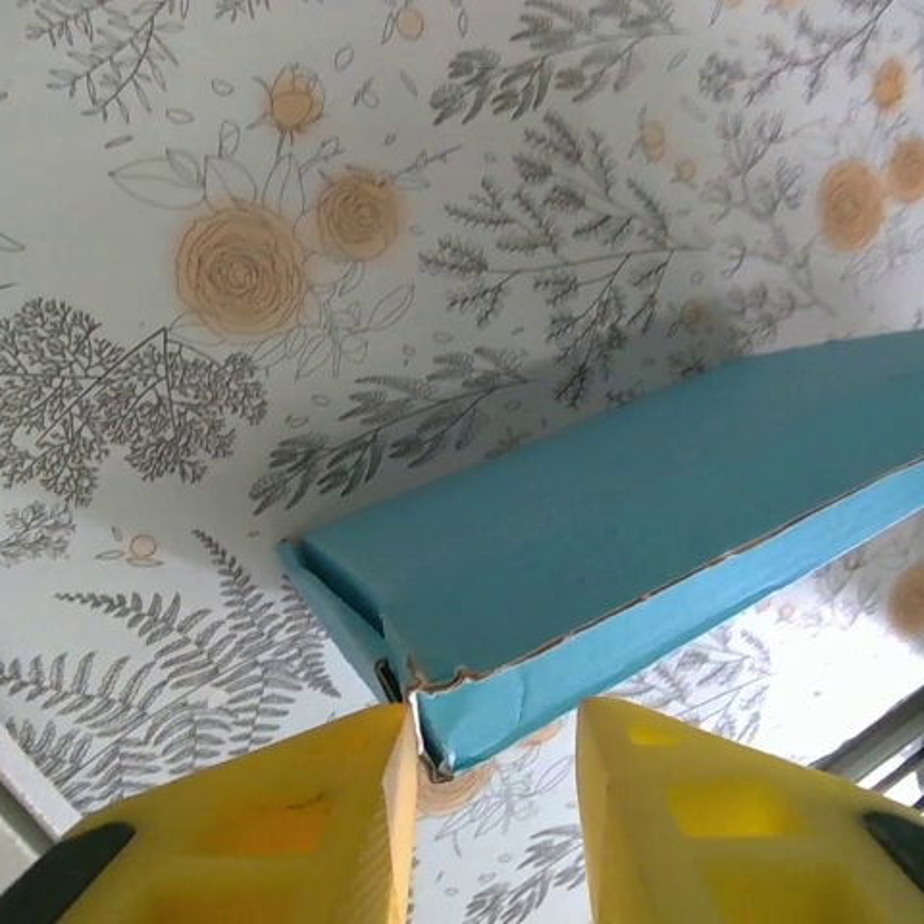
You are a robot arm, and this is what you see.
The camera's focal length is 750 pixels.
Q1. Estimate depth: the teal box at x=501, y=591.
(A) 0.132 metres (B) 0.063 metres
A1. A

Q2. gripper axis vs the teal box: inside 0.02 metres?
(A) No (B) Yes
A2. B

